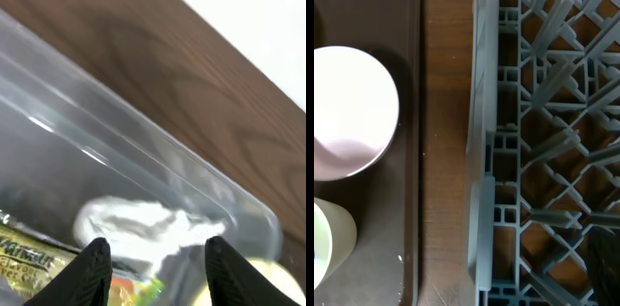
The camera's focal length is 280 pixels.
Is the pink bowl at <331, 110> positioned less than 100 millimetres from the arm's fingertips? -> nope
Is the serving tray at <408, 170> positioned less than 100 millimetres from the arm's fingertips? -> nope
